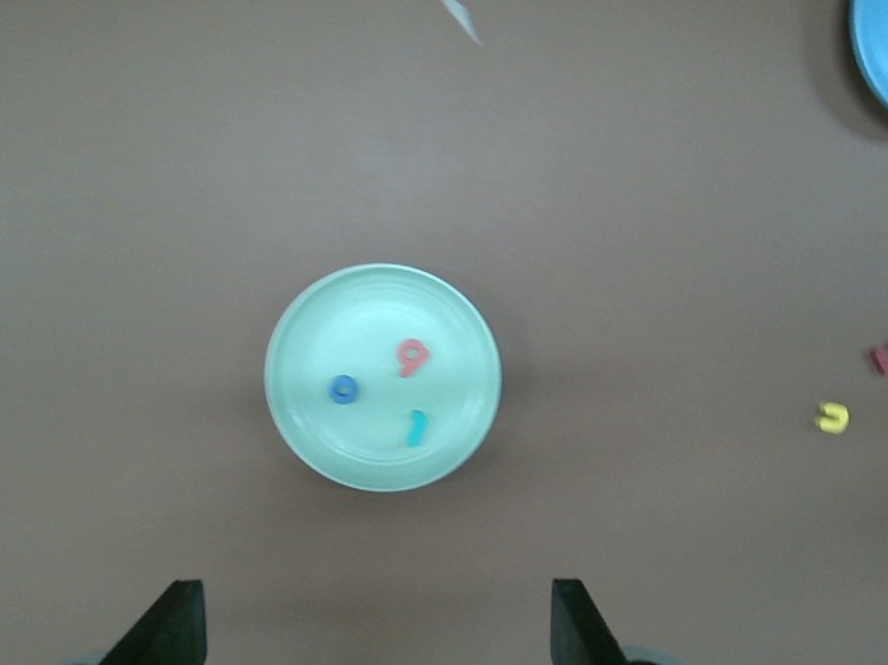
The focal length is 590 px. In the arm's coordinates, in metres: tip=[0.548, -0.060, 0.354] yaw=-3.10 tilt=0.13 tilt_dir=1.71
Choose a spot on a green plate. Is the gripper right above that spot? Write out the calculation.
Green plate: at (368, 312)
Where the gripper would land: (400, 354)
Offset right in the image ~ -0.027 m
Offset up in the image ~ 0.037 m
Image right, in the arm's axes = (cos(yaw), sin(yaw)) = (cos(-3.10), sin(-3.10)) = (-0.999, -0.042)
Image up, in the arm's axes = (-sin(yaw), cos(yaw)) = (0.042, -0.999)
Move = offset right * image right + offset up * image up = -0.027 * (-0.999, -0.042) + 0.037 * (0.042, -0.999) = (0.029, -0.036) m
Goal = tip + move = (0.548, -0.060) + (0.029, -0.036) = (0.577, -0.096) m
Length of the move = sqrt(0.029**2 + (-0.036)**2) = 0.046 m
Lined up (within 0.02 m)? 0.046 >= 0.02, so no
